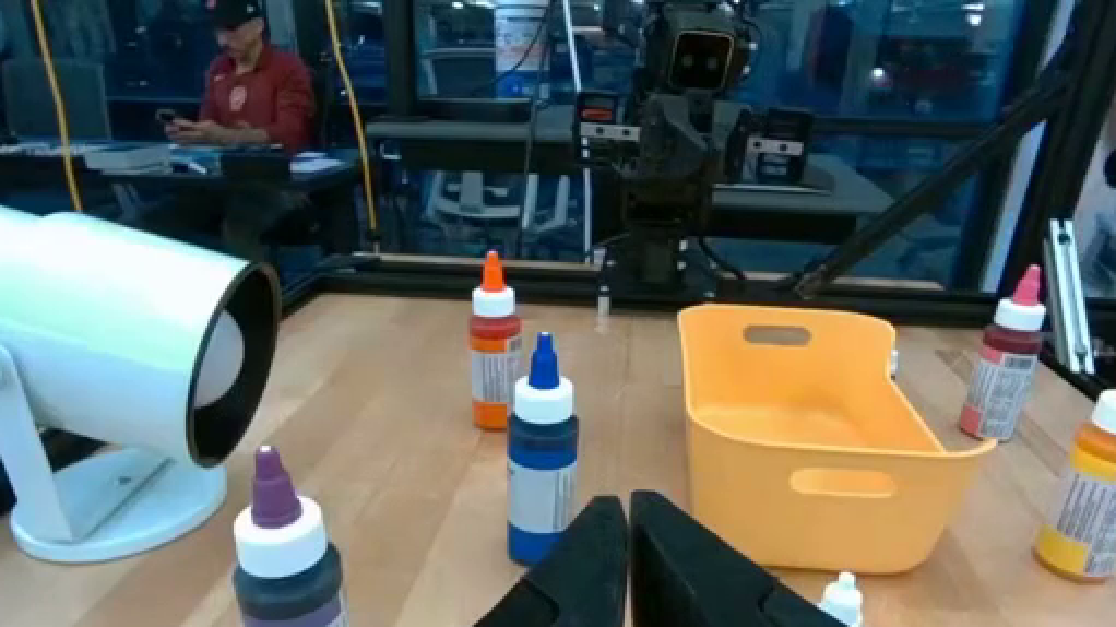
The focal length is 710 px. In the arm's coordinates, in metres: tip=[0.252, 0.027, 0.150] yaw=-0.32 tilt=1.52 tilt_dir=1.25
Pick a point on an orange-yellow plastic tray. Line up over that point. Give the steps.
Orange-yellow plastic tray: pixel (828, 481)
Spot straight below the gripper: below the image
Gap right in the image ≈ 0.119 m
Gap up in the image ≈ 0.206 m
Image right, in the arm's axes = (cos(yaw), sin(yaw)) = (cos(-0.32), sin(-0.32)) = (0.949, -0.315)
Image up, in the arm's axes = (-sin(yaw), cos(yaw)) = (0.315, 0.949)
Move = gap right × image right + gap up × image up = 0.119 × (0.949, -0.315) + 0.206 × (0.315, 0.949) = (0.178, 0.158) m
Goal = tip + move = (0.252, 0.027) + (0.178, 0.158) = (0.430, 0.185) m
Length of the move = √(0.178² + 0.158²) = 0.238 m
Lined up already (within 0.02 m)? 0.238 ≥ 0.02, so no
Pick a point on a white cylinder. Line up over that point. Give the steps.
White cylinder: pixel (95, 296)
Spot straight below the gripper: below the image
Gap right in the image ≈ -0.218 m
Gap up in the image ≈ 0.208 m
Image right, in the arm's axes = (cos(yaw), sin(yaw)) = (cos(-0.32), sin(-0.32)) = (0.949, -0.315)
Image up, in the arm's axes = (-sin(yaw), cos(yaw)) = (0.315, 0.949)
Move = gap right × image right + gap up × image up = -0.218 × (0.949, -0.315) + 0.208 × (0.315, 0.949) = (-0.141, 0.266) m
Goal = tip + move = (0.252, 0.027) + (-0.141, 0.266) = (0.111, 0.293) m
Length of the move = √((-0.141)² + 0.266²) = 0.301 m
Lined up already (within 0.02 m)? 0.301 ≥ 0.02, so no
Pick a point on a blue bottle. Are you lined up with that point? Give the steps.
Blue bottle: pixel (542, 451)
Spot straight below the gripper: below the image
Gap right in the image ≈ -0.019 m
Gap up in the image ≈ 0.200 m
Image right, in the arm's axes = (cos(yaw), sin(yaw)) = (cos(-0.32), sin(-0.32)) = (0.949, -0.315)
Image up, in the arm's axes = (-sin(yaw), cos(yaw)) = (0.315, 0.949)
Move = gap right × image right + gap up × image up = -0.019 × (0.949, -0.315) + 0.200 × (0.315, 0.949) = (0.045, 0.196) m
Goal = tip + move = (0.252, 0.027) + (0.045, 0.196) = (0.297, 0.223) m
Length of the move = √(0.045² + 0.196²) = 0.201 m
Lined up (within 0.02 m)? 0.201 ≥ 0.02, so no
